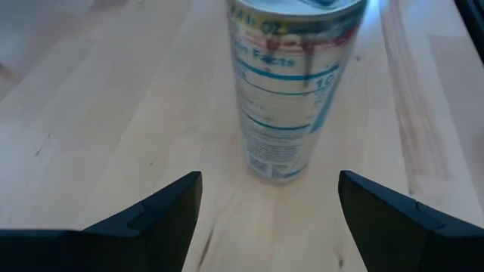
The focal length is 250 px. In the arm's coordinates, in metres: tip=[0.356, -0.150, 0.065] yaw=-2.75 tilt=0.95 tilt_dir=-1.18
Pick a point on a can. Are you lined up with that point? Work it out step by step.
Can: at (293, 35)
Spot straight below the gripper: (258, 226)
Gap right in the image ~ 0.008 m
Gap up in the image ~ 0.036 m
Image right, in the arm's axes = (cos(yaw), sin(yaw)) = (cos(-2.75), sin(-2.75)) = (-0.924, -0.382)
Image up, in the arm's axes = (-sin(yaw), cos(yaw)) = (0.382, -0.924)
Move = gap right * image right + gap up * image up = 0.008 * (-0.924, -0.382) + 0.036 * (0.382, -0.924) = (0.006, -0.036) m
New position = tip + move = (0.356, -0.150) + (0.006, -0.036) = (0.362, -0.186) m
Length of the move = sqrt(0.006**2 + (-0.036)**2) = 0.036 m
Lined up (within 0.02 m)? 0.036 >= 0.02, so no
